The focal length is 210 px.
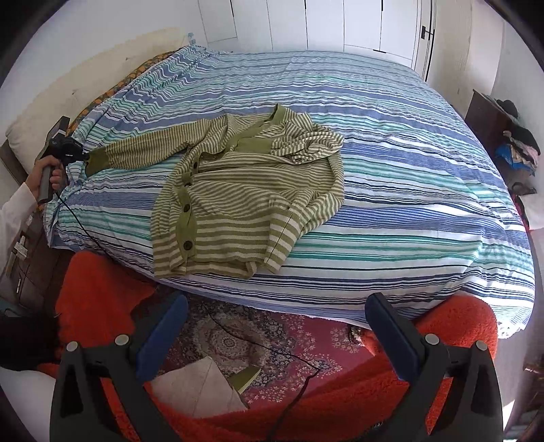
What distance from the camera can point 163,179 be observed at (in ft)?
1.411

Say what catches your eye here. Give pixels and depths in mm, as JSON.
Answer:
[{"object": "cardigan", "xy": [244, 190], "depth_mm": 357}]

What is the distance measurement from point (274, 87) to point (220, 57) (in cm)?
92.5

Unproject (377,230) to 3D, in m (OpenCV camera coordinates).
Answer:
(0.155, -0.004, 0.292)

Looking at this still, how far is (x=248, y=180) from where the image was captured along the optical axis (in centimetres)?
38.0

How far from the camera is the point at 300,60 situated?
932mm

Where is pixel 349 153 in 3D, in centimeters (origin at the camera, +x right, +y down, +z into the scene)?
(15.8, -16.9, 40.3)

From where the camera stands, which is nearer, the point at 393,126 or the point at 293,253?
the point at 293,253

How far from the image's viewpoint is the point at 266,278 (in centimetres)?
28.1

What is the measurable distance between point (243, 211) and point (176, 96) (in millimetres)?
872

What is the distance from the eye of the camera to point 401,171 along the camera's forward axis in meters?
0.371

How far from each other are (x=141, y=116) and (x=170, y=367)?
3.372ft

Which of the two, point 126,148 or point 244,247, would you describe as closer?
point 244,247

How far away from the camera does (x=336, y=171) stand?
368mm

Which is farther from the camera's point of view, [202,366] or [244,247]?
[244,247]

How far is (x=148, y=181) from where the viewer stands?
0.428m

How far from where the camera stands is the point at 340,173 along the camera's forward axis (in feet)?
1.204

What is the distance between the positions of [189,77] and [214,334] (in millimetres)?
1298
